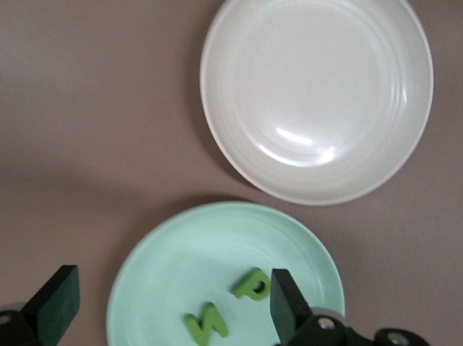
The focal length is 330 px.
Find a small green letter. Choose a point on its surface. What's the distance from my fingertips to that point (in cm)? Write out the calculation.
Where the fingertips would meet: at (175, 283), depth ≈ 16.4 cm
Small green letter: at (211, 318), depth ≈ 27.6 cm
Ahead = object depth − fingertip depth = 27.6 − 16.4 = 11.2 cm
Right of the fingertips ≈ 2.3 cm
Down from the fingertips ≈ 7.2 cm
Distance = √(ahead² + right² + down²) = √(11.2² + 2.3² + 7.2²) = 13.5 cm
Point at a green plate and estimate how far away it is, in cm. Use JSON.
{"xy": [187, 265], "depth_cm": 27.8}
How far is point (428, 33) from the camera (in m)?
0.29
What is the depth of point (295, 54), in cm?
27.7
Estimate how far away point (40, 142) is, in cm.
26.4
